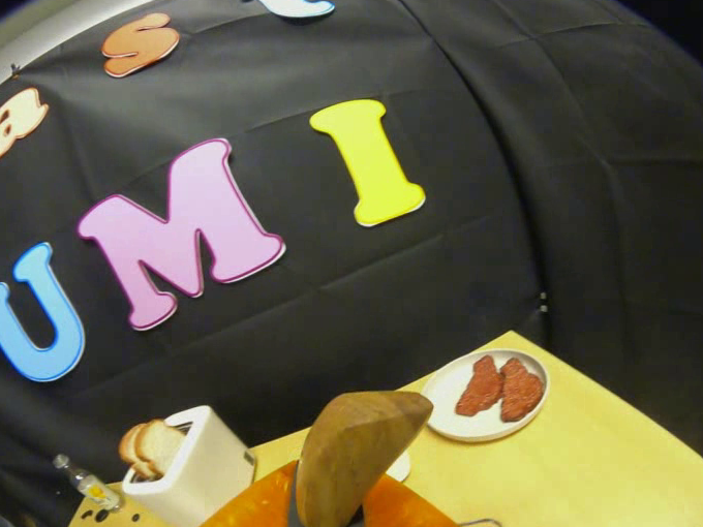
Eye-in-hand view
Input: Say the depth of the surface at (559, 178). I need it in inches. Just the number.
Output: 26.4
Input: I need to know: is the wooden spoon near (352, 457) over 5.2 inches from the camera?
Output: No.
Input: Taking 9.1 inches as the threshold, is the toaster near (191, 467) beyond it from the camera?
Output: Yes.
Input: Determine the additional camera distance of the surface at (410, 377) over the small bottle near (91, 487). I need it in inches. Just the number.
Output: 14.4
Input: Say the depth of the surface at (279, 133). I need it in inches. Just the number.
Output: 25.0
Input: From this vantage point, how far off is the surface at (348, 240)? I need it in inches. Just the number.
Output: 26.4
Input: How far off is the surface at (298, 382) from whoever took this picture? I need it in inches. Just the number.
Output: 25.3
